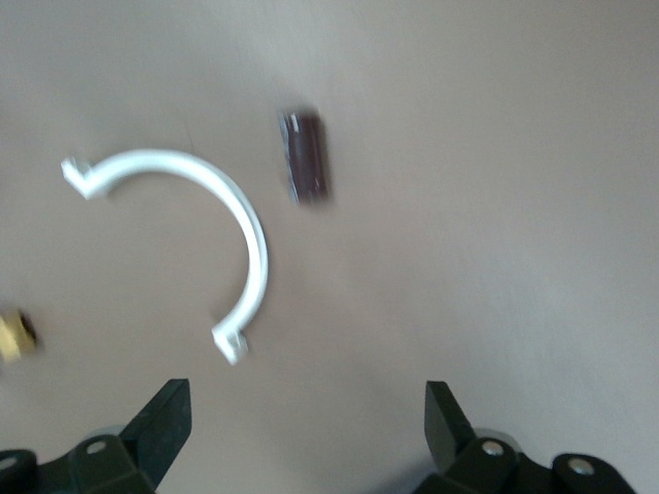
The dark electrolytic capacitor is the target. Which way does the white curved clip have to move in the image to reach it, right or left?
right
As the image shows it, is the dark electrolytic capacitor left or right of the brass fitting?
right
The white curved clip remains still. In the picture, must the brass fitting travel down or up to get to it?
up
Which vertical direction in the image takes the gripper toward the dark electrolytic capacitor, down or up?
up
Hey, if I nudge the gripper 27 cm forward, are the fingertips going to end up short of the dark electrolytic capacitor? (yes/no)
no
